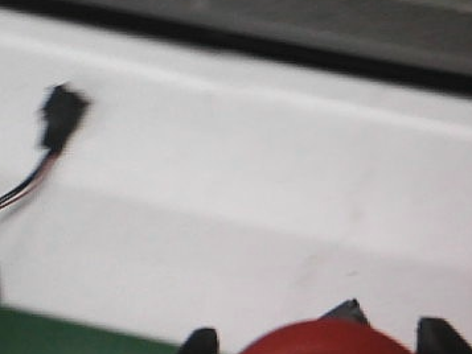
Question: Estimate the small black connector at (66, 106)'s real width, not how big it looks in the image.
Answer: I'd estimate 0.8 in.

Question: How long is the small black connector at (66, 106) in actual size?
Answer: Best guess, 1.5 in.

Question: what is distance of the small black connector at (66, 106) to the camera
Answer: About 15.4 in.

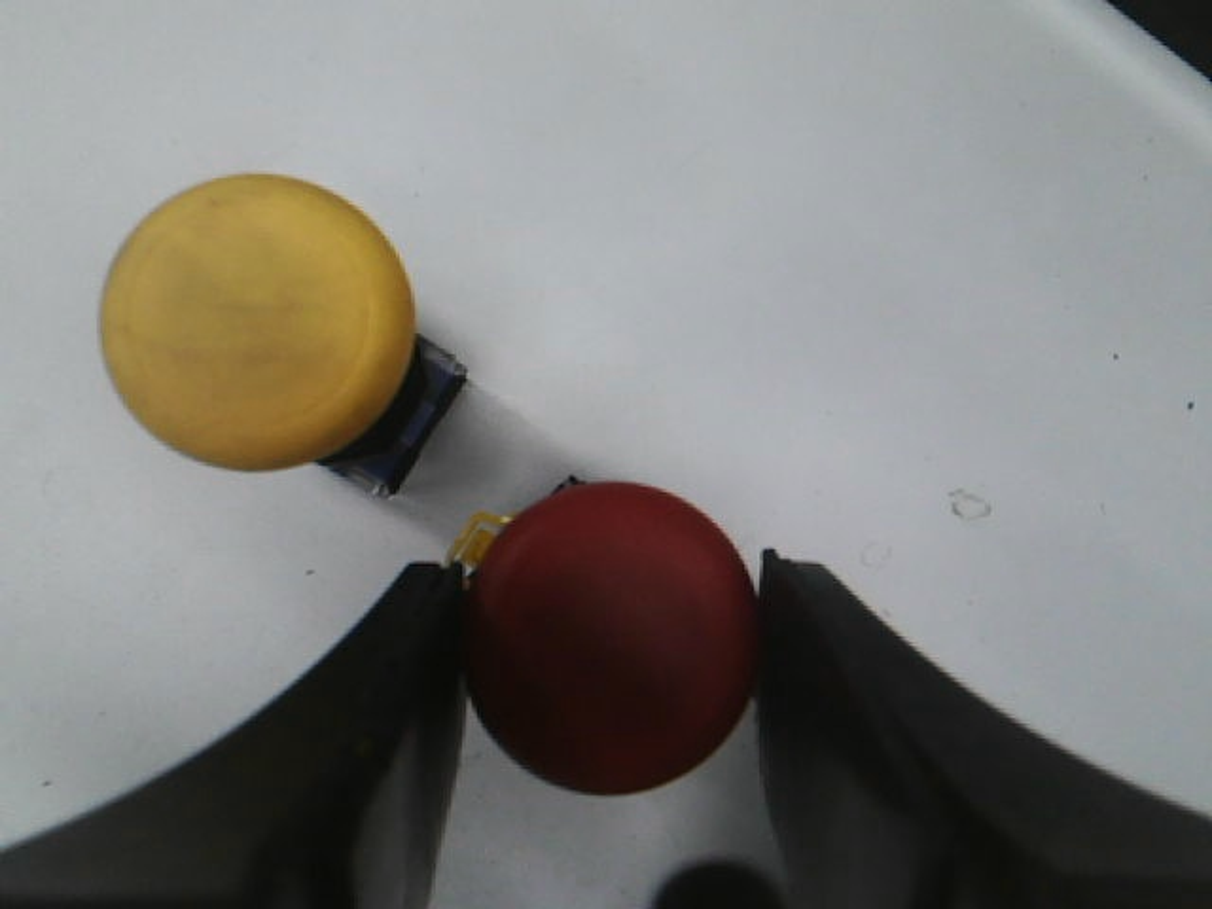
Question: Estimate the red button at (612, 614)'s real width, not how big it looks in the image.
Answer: I'd estimate 1.4 in.

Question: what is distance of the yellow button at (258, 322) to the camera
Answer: About 4.6 in.

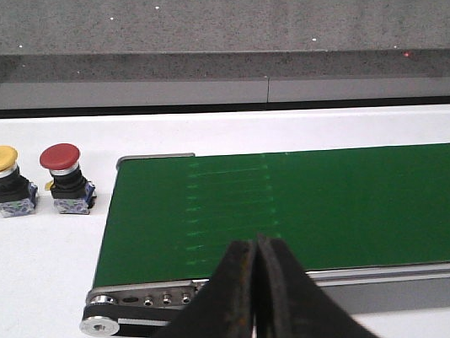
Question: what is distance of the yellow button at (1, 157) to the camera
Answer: About 16.5 in.

